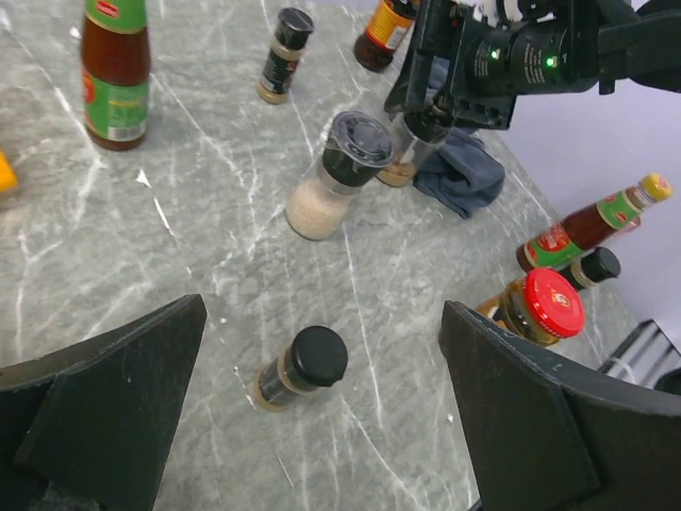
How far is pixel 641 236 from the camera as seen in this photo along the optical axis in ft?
2.114

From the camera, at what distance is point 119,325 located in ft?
1.080

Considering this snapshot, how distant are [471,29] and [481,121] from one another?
0.087 metres

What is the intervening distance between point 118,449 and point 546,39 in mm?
364

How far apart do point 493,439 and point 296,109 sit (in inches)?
19.98

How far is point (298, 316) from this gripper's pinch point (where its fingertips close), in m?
0.256

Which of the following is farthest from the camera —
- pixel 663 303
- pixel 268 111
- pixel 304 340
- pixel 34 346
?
pixel 663 303

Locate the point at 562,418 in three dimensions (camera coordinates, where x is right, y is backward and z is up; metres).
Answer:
(0.037, -0.069, -0.027)

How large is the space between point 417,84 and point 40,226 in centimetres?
35.6

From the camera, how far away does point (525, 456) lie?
82 millimetres

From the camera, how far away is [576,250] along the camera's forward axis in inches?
20.56

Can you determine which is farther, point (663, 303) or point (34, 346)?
point (663, 303)

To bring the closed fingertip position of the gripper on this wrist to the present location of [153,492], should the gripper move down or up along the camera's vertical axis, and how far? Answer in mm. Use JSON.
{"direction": "down", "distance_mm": 46}

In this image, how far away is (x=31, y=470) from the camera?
0.068m

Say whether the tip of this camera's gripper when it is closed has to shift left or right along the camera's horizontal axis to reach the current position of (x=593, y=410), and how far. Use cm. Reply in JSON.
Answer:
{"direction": "right", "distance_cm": 4.3}

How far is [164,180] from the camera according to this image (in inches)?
16.02

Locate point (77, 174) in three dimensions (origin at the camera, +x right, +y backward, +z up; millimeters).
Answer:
(-236, -372, 76)

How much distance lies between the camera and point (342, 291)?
17.16 inches

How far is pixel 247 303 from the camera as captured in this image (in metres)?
0.384

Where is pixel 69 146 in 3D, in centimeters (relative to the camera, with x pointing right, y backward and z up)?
(-24.9, -38.1, 10.3)

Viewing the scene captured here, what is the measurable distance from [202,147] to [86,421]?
0.406m

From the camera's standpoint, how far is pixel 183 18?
529 mm

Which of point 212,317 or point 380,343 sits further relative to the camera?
point 380,343

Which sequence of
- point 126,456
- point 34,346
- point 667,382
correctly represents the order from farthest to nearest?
point 667,382, point 34,346, point 126,456

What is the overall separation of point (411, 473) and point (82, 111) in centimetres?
46.5

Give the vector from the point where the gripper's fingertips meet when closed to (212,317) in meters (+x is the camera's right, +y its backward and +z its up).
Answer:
(-0.105, -0.215, -0.034)
